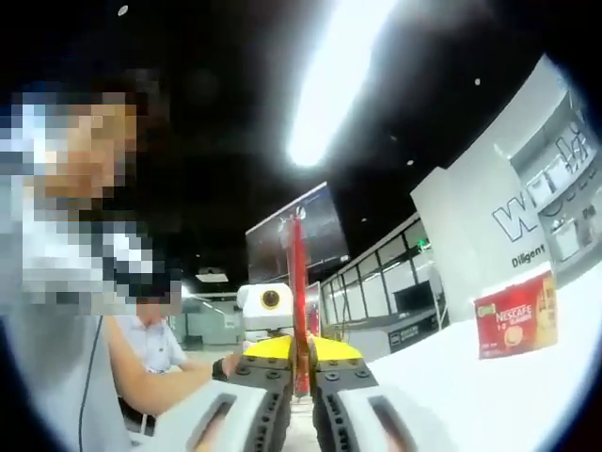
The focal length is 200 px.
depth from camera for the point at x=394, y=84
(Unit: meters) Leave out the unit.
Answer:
1.306
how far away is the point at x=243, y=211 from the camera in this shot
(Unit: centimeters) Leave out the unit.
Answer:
288.4
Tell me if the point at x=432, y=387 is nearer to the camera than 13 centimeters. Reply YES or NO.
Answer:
NO
